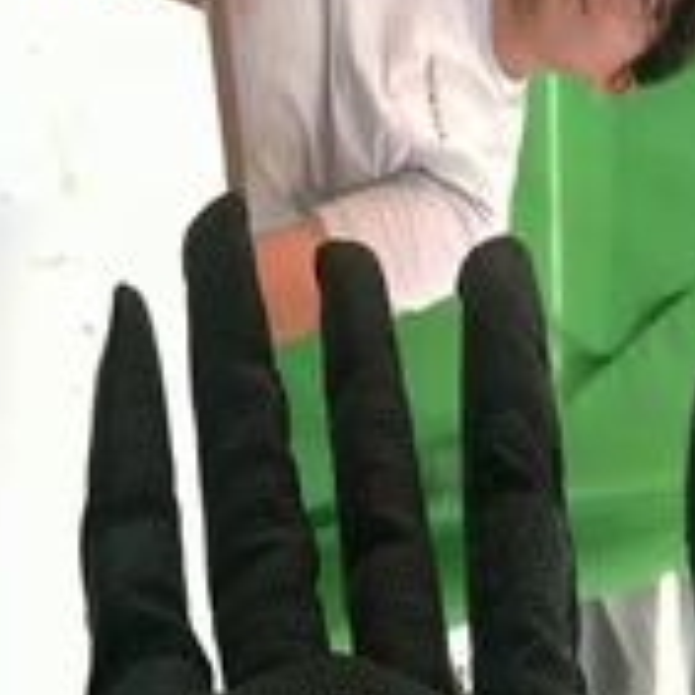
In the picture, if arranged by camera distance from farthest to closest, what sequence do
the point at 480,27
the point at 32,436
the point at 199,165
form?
the point at 480,27 → the point at 199,165 → the point at 32,436

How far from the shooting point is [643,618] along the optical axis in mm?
3181

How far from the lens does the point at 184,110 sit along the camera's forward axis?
1.116ft

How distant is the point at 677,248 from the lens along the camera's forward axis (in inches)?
53.28

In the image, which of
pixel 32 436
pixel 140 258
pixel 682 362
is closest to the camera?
pixel 32 436

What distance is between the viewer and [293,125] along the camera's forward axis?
76.0cm

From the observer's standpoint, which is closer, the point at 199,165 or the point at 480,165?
the point at 199,165

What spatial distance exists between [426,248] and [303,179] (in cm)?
17.6

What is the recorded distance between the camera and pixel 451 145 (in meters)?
0.742

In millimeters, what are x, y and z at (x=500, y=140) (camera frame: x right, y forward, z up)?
(203, 755, 155)

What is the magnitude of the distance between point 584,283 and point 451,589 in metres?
0.531

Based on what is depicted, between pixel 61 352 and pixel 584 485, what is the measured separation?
1374 mm

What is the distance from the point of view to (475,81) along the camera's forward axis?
2.427 feet

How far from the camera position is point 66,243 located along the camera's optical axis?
215 mm

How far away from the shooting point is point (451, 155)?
74.4 cm

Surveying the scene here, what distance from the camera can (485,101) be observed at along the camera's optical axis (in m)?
0.745

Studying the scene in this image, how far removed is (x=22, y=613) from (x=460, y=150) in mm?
652

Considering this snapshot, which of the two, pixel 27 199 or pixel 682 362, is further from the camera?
pixel 682 362

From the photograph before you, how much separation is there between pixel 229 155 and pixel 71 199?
0.228m

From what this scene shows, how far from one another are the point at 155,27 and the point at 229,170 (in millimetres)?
135

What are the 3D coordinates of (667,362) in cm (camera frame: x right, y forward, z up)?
(77.5, 135.3, -2.1)

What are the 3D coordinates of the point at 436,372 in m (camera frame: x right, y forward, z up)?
(0.217, 1.374, -0.035)

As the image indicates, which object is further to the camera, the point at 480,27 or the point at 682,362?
the point at 682,362
